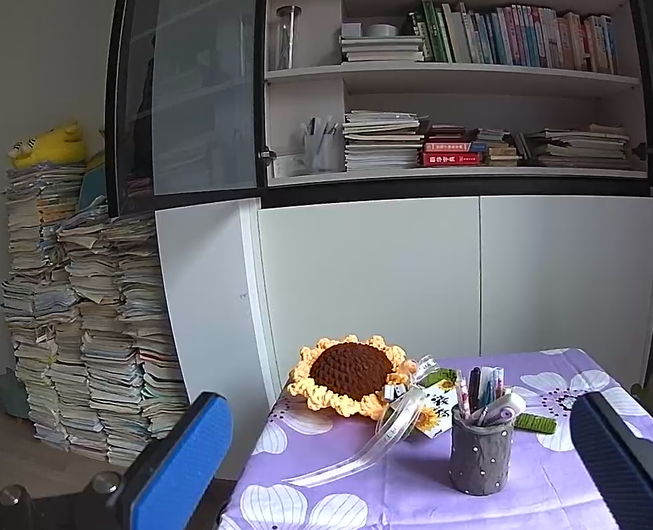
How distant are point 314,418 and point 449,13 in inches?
41.62

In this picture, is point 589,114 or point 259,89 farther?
point 589,114

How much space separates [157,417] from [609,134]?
1602 millimetres

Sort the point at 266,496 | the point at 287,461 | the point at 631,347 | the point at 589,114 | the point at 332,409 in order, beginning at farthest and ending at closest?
the point at 589,114 → the point at 631,347 → the point at 332,409 → the point at 287,461 → the point at 266,496

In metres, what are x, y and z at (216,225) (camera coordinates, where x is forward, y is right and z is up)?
(0.908, -0.257, 0.090)

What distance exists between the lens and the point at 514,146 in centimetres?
101.8

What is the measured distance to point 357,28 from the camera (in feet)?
3.00

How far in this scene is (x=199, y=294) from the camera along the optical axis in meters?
0.95

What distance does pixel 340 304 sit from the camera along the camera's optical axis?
97.0 cm

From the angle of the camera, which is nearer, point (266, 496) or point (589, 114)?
point (266, 496)

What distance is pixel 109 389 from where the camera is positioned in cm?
116.5

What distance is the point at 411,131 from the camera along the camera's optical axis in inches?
36.87

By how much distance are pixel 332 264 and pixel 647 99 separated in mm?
954

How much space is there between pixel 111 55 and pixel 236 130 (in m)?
0.41

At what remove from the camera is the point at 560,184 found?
85.9cm

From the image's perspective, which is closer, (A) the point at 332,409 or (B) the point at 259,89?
(A) the point at 332,409

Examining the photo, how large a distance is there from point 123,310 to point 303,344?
55.7 centimetres

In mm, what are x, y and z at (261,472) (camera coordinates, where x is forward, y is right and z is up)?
(472, -94, -264)

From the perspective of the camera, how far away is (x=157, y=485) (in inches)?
2.90

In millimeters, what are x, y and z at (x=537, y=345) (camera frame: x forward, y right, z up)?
(923, 538, -209)

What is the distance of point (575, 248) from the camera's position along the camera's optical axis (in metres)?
0.86

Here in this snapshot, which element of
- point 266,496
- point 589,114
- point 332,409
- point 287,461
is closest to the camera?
point 266,496

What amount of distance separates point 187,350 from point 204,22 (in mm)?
753
